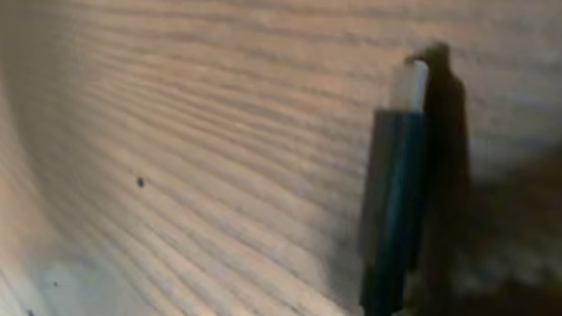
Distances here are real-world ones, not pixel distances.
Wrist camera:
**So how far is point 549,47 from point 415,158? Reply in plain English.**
Around 2.3 cm.

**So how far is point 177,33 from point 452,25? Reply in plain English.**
Around 7.3 cm.

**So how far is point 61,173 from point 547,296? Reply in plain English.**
Around 18.3 cm.

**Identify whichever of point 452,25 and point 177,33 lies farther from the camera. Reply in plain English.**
The farther one is point 177,33.

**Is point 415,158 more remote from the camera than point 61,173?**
no

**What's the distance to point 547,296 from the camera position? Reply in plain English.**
Maybe 7.2 cm.

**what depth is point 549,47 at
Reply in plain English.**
It's about 6.7 cm away.

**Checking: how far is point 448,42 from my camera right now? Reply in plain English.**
Roughly 7.7 cm.

